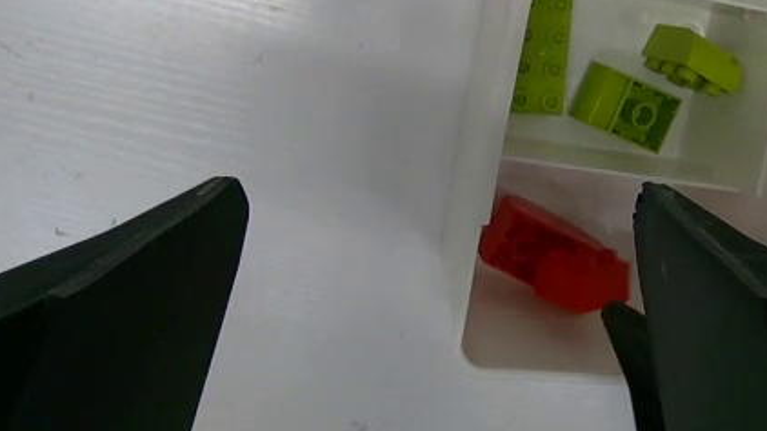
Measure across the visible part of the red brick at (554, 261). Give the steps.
Physical size: about 3.7 cm
Endpoints: (536, 292), (575, 228)
Size in the image = sqrt((575 - 536)^2 + (292 - 228)^2) = 75 px
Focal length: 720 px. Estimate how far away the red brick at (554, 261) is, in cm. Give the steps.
Depth = focal length * physical size / size in the image = 720 * 3.7 / 75 = 35.5 cm
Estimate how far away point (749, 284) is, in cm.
8.9
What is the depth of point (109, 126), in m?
0.349
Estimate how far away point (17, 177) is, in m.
0.345
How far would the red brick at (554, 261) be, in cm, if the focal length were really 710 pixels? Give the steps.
Depth = focal length * physical size / size in the image = 710 * 3.7 / 75 = 35.0 cm
